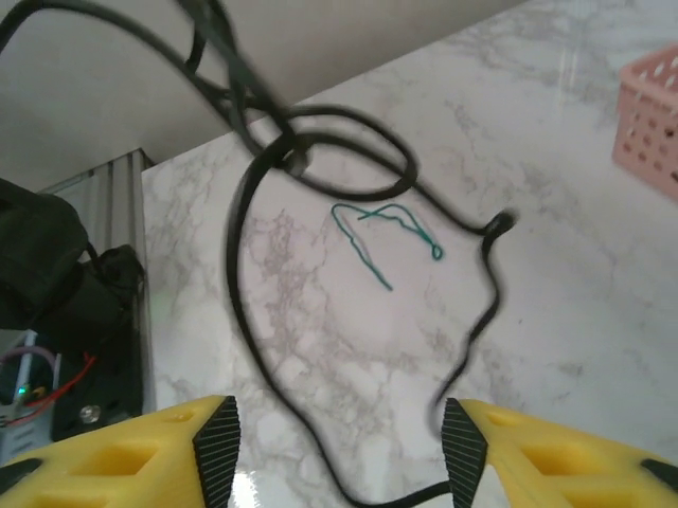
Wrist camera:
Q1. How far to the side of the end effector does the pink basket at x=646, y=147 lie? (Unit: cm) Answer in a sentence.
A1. The left/right displacement of the pink basket at x=646, y=147 relative to the tool tip is 23.0 cm right.

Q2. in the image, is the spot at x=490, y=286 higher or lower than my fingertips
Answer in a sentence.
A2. In the image, the spot at x=490, y=286 appears higher than the fingertips.

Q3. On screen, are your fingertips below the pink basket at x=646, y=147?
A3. Yes.

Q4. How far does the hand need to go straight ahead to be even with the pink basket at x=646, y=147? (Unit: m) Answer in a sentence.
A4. Measured along the approach axis, the fingertips are short of the pink basket at x=646, y=147 by 0.251 m.

